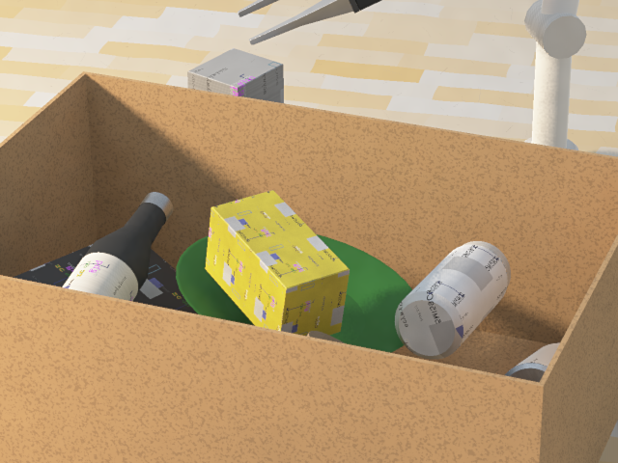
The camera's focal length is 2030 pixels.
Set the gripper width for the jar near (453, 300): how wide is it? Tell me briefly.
That'd be about 0.2 ft.
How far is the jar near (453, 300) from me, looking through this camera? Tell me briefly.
It's 5.9 ft away.
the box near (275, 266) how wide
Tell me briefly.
About 0.3 ft, judging by the image.
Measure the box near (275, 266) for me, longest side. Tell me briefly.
0.5 ft end to end.
